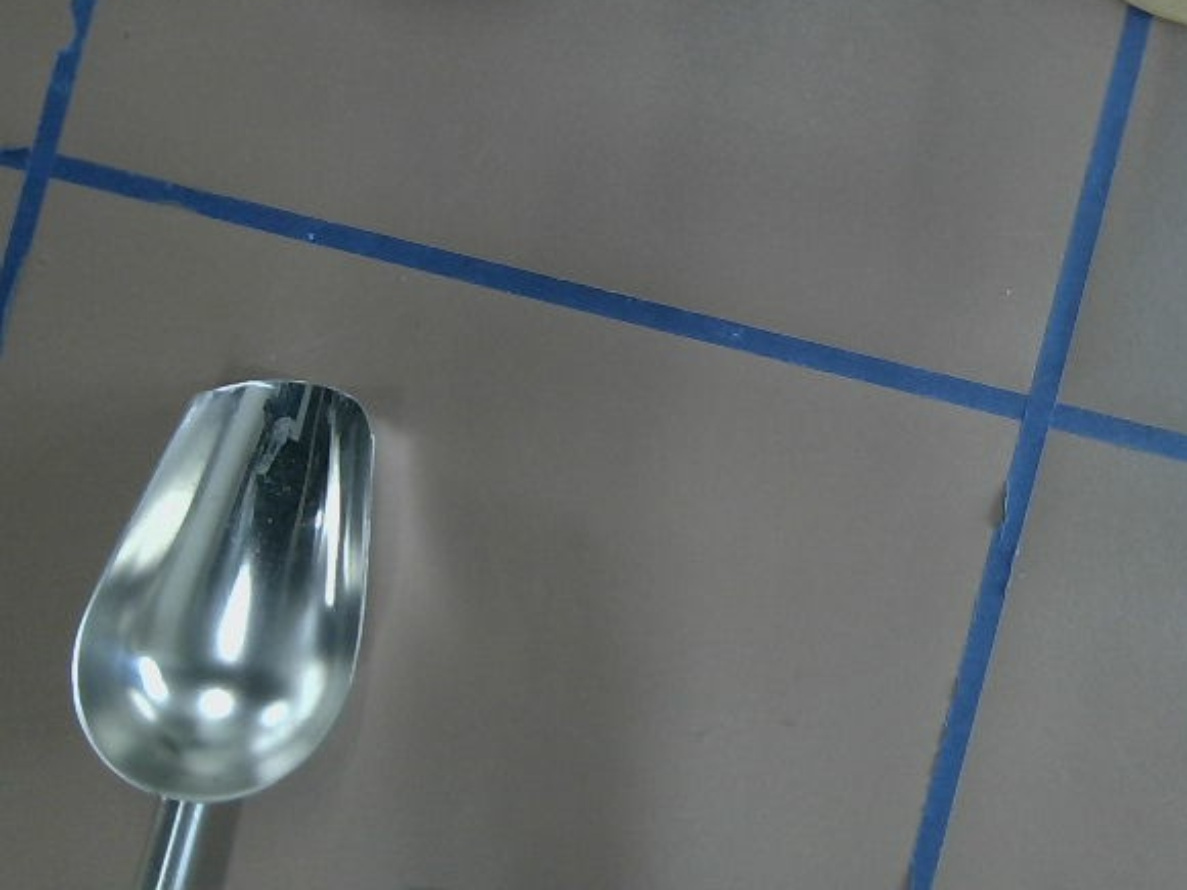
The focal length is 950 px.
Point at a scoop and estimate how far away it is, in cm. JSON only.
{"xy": [215, 649], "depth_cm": 33.9}
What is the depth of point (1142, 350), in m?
0.360
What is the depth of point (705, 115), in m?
0.366
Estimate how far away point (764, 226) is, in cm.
36.5
